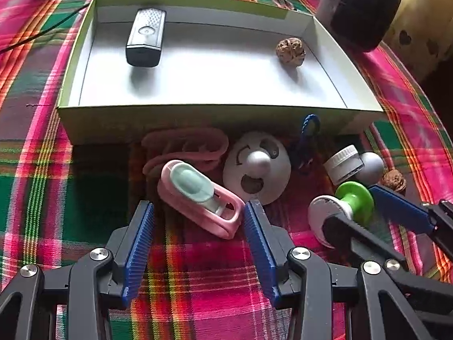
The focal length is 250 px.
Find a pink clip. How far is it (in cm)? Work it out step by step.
Position in the image: (202, 147)
Opposite edges: (147, 154), (227, 147)
Span in pixels = √((227 − 147)² + (154 − 147)²) = 80 px
True span ≈ 4.8 cm
Distance from the camera = focal length × true span ÷ span in pixels = 250 × 4.8 ÷ 80 = 15.0 cm
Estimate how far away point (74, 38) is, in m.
0.197
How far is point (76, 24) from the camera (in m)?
0.209
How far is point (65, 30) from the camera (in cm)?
20.1
